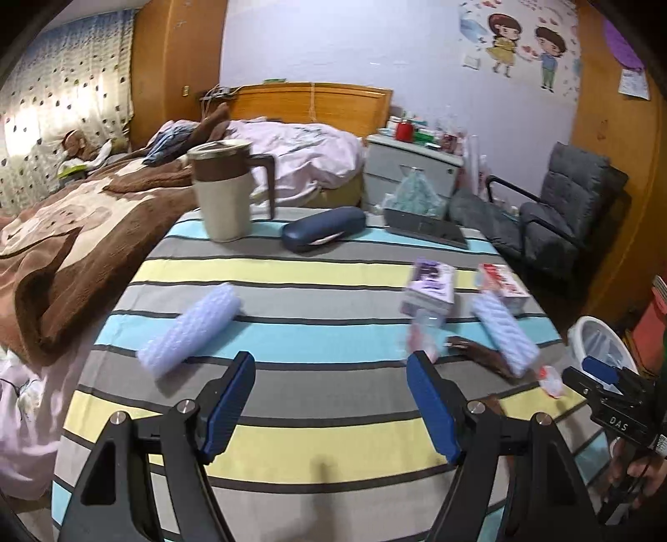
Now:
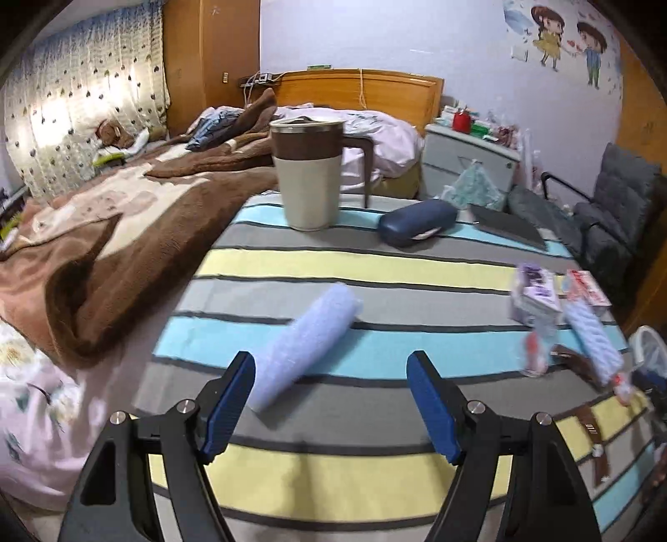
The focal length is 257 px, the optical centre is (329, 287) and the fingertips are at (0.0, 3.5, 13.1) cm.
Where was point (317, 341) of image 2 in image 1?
[200, 331]
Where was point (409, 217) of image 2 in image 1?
[311, 225]
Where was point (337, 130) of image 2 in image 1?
[242, 152]
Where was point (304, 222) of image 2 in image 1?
[219, 235]
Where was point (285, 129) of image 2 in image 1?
[200, 156]
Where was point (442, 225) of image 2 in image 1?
[346, 230]
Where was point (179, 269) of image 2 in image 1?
[120, 278]
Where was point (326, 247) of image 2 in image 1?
[232, 255]
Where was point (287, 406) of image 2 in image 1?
[178, 379]
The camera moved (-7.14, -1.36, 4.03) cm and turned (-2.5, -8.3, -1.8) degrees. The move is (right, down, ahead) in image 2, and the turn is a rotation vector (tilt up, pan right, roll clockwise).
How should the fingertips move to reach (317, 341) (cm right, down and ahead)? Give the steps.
Same point in image 1: (200, 331)
Lens distortion: too large to triangulate
Estimated depth ≈ 16.7 cm
Right of the camera = (x − centre x) × depth / focal length = (317 − 329) × 16.7 / 257 = -0.8 cm
Down from the camera = (y − centre y) × depth / focal length = (341 − 287) × 16.7 / 257 = 3.5 cm
Offset = (right, down, depth) − fingertips = (-0.8, 3.5, 16.7) − (0.0, 3.5, 13.1) = (-0.8, 0.0, 3.6) cm
Would closing now pinch that exact spot? no
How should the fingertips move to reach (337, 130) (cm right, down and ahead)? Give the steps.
Same point in image 1: (242, 152)
Lens distortion: too large to triangulate
Estimated depth ≈ 24.1 cm
Right of the camera ≈ 0.8 cm
Down from the camera ≈ -17.1 cm
Offset = (right, down, depth) − fingertips = (0.8, -17.1, 24.1) − (0.0, 3.5, 13.1) = (0.8, -20.6, 11.0) cm
Would closing now pinch that exact spot? no
